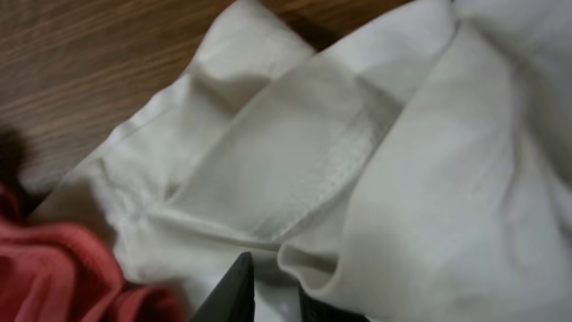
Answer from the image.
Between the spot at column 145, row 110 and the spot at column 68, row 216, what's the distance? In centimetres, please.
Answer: 5.3cm
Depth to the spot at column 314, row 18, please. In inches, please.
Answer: 3.9in
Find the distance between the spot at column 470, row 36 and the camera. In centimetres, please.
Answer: 8.8cm
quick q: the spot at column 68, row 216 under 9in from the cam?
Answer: yes
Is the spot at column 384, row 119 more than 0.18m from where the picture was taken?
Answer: no
